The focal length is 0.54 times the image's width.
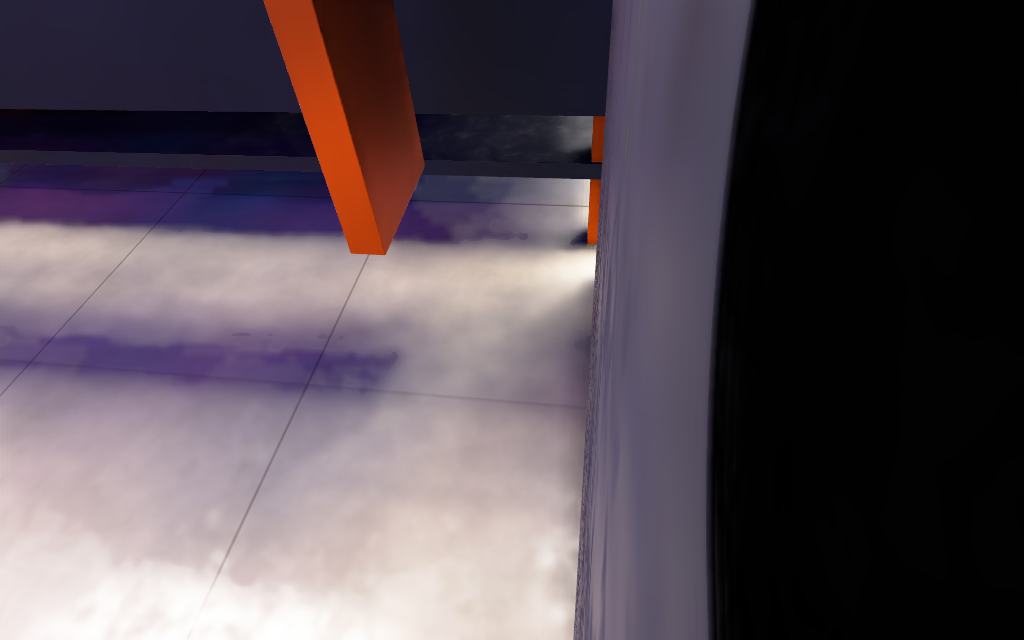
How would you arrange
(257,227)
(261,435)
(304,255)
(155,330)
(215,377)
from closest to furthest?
(261,435) < (215,377) < (155,330) < (304,255) < (257,227)

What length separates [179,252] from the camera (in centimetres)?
126.3

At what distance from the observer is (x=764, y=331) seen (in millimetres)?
176

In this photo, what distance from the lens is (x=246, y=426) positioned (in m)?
0.933

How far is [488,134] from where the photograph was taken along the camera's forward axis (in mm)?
1148

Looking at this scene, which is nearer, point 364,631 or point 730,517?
point 730,517

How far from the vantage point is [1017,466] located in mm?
71

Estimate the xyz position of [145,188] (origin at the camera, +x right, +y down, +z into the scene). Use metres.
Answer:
(-0.943, -0.338, 1.454)

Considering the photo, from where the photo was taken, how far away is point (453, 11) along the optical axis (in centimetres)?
86.2

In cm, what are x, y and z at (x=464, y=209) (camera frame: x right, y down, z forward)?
(-11.0, -25.6, 131.1)

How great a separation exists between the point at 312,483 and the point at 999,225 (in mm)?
900

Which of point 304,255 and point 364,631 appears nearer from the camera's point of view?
point 364,631

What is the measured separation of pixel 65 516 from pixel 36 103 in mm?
793

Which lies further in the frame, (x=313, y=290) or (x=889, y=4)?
(x=313, y=290)

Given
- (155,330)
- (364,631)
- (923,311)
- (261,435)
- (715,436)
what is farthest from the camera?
(155,330)

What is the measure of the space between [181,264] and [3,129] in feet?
1.784

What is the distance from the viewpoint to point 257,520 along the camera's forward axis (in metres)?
0.820

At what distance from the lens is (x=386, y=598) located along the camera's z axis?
2.416ft

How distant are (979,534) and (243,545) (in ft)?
2.925

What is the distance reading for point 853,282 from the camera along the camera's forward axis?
0.118 m

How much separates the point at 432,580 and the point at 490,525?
10.4 centimetres

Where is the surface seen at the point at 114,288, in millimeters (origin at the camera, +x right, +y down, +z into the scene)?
(-838, -66, 1191)

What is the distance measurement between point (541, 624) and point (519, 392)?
35.5cm
